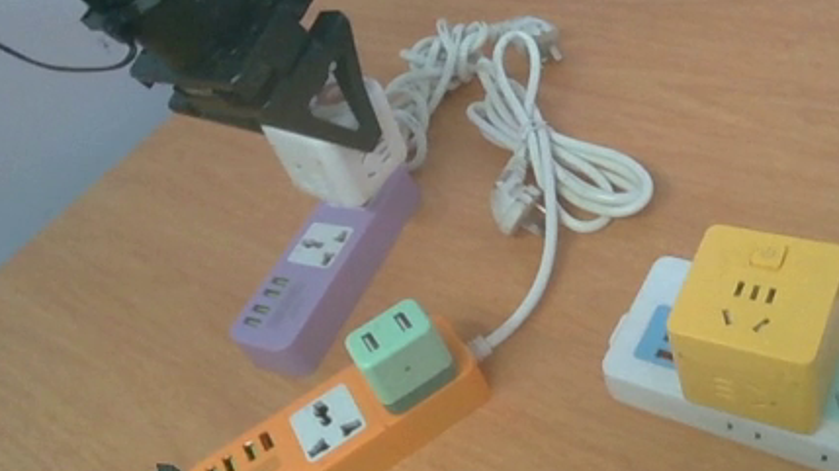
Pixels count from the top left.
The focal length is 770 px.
Operator: A curtain drawn sideways across the camera's view hides the orange power strip sooner than the yellow cube at x=755, y=325. Was it drawn from the right or left? Return JSON.
Robot: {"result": "left"}
Operator: Sorting detections by x ascending, would the yellow cube at x=755, y=325 come before or after an object sitting exactly at the image centre? Return JSON.
Robot: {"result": "after"}
